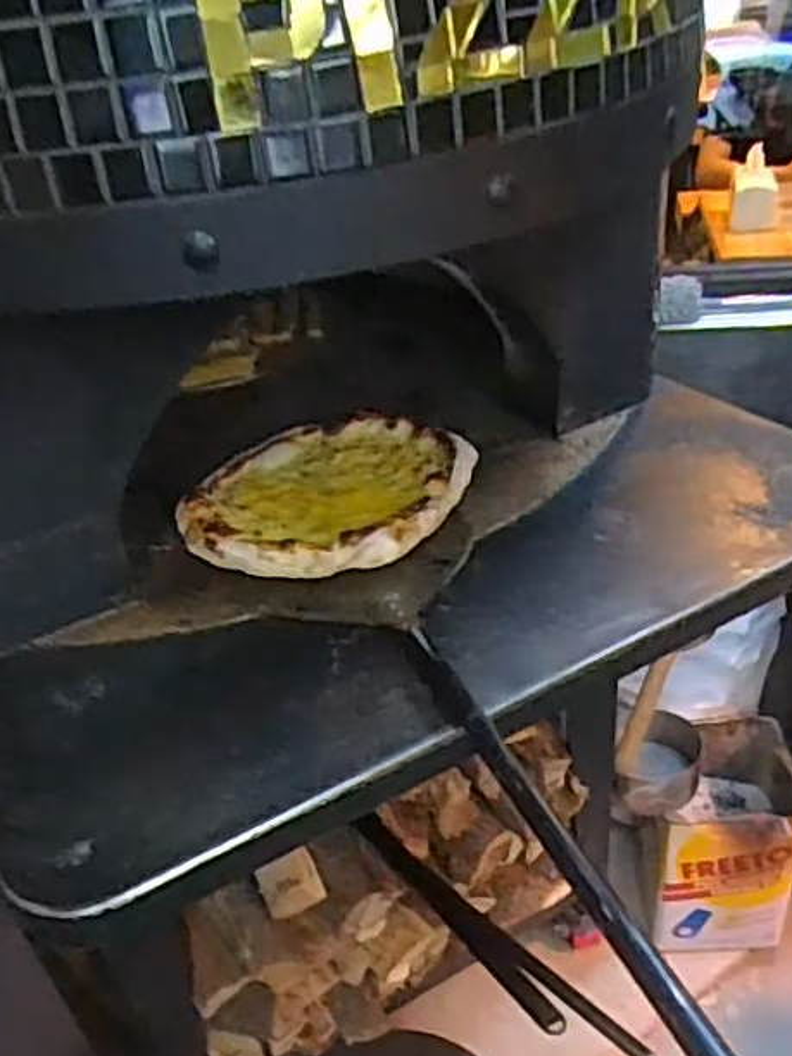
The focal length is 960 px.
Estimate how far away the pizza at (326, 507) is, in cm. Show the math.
Edges: (175, 528), (474, 473)
True span: about 29.0 cm
Apparent span = sqrt((474 - 175)^2 + (528 - 473)^2) = 304 px
Distance from the camera = focal length * true span / apparent span = 960 * 29.0 / 304 = 91.6 cm
